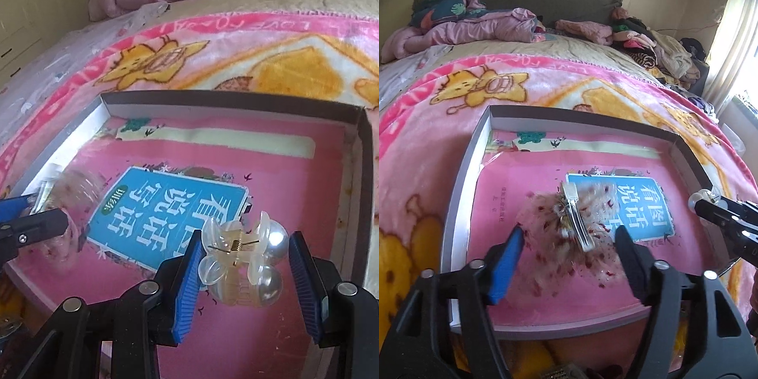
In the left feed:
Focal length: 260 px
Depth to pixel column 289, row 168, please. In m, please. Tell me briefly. From where the picture was taken, pixel column 289, row 168 is about 0.197 m away.
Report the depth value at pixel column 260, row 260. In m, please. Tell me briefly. Relative to the camera, pixel column 260, row 260 sits at a depth of 0.100 m.
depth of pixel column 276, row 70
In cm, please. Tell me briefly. The camera is separated from pixel column 276, row 70 by 30.7 cm.
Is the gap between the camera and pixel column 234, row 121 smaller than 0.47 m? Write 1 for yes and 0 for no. 1
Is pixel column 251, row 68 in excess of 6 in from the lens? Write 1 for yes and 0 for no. 1
